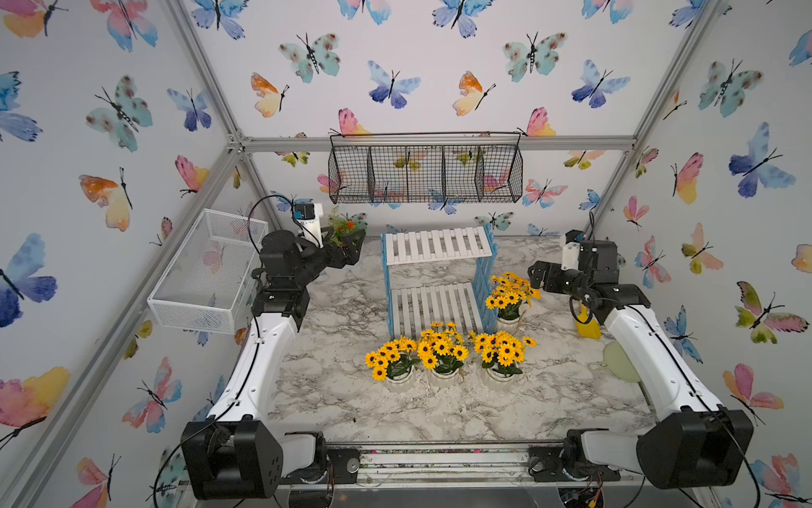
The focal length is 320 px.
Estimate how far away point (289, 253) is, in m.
0.562
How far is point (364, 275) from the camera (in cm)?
112.8
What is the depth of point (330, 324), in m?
1.001
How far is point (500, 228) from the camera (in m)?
1.249
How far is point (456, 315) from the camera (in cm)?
100.4
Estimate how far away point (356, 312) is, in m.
1.028
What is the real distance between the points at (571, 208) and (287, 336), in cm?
106.3
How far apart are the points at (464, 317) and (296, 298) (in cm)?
57.1
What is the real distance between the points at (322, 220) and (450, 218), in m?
0.656
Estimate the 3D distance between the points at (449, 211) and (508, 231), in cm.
25.4
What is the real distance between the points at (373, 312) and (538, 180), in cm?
70.9
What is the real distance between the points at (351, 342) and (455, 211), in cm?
59.5
